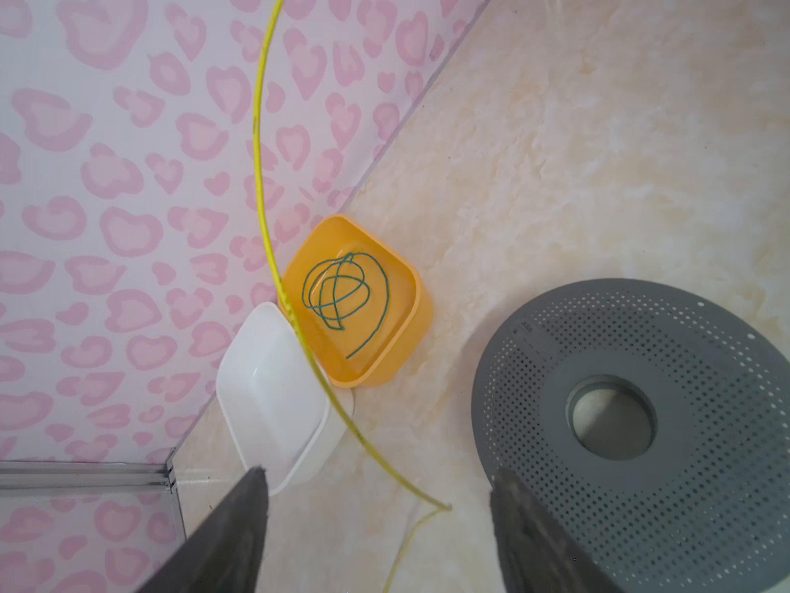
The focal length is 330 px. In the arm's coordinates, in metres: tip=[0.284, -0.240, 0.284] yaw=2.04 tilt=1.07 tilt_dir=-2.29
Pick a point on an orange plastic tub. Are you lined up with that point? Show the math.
Orange plastic tub: pixel (364, 312)
Spot straight below the gripper: (545, 485)
Gap right in the image ≈ -0.196 m
Gap up in the image ≈ 0.210 m
Image right, in the arm's axes = (cos(yaw), sin(yaw)) = (cos(2.04), sin(2.04)) = (-0.452, 0.892)
Image up, in the arm's axes = (-sin(yaw), cos(yaw)) = (-0.892, -0.452)
Move = gap right · image right + gap up · image up = -0.196 · (-0.452, 0.892) + 0.210 · (-0.892, -0.452) = (-0.099, -0.270) m
Goal = tip + move = (0.284, -0.240) + (-0.099, -0.270) = (0.185, -0.510) m
Length of the move = √((-0.099)² + (-0.270)²) = 0.288 m
Lined up (within 0.02 m)? 0.288 ≥ 0.02, so no
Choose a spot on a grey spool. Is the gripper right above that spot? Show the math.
Grey spool: pixel (702, 515)
Spot straight below the gripper: (545, 485)
Gap right in the image ≈ 0.094 m
Gap up in the image ≈ -0.015 m
Image right, in the arm's axes = (cos(yaw), sin(yaw)) = (cos(2.04), sin(2.04)) = (-0.452, 0.892)
Image up, in the arm's axes = (-sin(yaw), cos(yaw)) = (-0.892, -0.452)
Move = gap right · image right + gap up · image up = 0.094 · (-0.452, 0.892) + (-0.015) · (-0.892, -0.452) = (-0.029, 0.091) m
Goal = tip + move = (0.284, -0.240) + (-0.029, 0.091) = (0.255, -0.149) m
Length of the move = √((-0.029)² + 0.091²) = 0.096 m
Lined up (within 0.02 m)? 0.096 ≥ 0.02, so no
